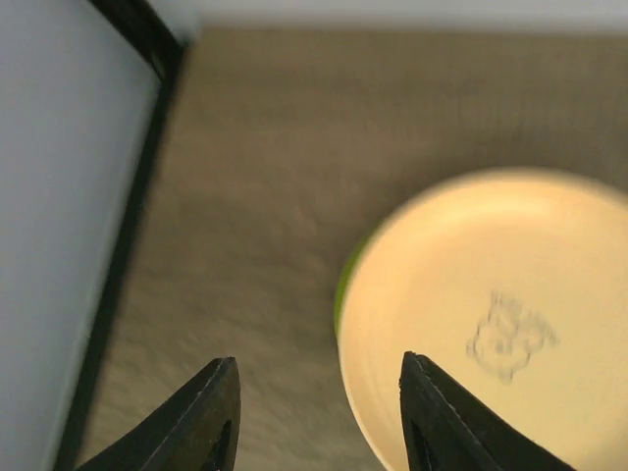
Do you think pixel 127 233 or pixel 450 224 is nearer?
pixel 450 224

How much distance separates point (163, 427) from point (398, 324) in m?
0.195

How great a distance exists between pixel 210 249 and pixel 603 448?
0.282 meters

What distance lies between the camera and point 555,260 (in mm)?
226

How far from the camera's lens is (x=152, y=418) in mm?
63

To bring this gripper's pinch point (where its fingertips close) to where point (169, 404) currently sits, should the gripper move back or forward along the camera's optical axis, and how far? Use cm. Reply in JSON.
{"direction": "back", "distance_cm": 2.8}

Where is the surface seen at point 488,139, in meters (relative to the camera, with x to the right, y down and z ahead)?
(0.126, -0.073, 0.283)

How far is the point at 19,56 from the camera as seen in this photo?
0.897 ft

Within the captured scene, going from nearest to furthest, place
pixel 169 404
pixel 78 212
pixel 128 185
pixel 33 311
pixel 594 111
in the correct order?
pixel 169 404 → pixel 594 111 → pixel 33 311 → pixel 78 212 → pixel 128 185

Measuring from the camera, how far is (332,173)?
0.301 m

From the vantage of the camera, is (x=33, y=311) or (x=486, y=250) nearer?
(x=486, y=250)

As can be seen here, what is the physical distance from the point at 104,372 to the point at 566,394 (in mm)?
325

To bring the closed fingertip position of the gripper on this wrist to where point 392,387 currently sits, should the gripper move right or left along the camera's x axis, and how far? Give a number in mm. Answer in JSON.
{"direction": "right", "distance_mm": 44}

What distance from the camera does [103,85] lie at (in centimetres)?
34.6

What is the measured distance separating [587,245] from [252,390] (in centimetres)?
23.7

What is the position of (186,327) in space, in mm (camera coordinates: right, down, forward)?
(-102, 69, 298)

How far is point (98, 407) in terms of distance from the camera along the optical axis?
29.8 cm

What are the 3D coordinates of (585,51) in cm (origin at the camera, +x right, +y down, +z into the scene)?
(19.9, -13.9, 28.2)

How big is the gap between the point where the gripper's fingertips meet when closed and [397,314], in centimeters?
15.3

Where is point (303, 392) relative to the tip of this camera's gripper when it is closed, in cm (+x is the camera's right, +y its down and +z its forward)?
(-1.1, 7.4, 17.6)

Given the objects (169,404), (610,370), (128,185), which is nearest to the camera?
(169,404)

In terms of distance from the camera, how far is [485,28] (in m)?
0.301

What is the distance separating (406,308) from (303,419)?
109 mm

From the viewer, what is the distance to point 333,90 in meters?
0.316

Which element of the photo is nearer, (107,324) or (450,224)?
(450,224)

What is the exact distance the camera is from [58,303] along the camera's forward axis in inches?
13.04

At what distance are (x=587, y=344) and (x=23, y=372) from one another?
0.406 meters
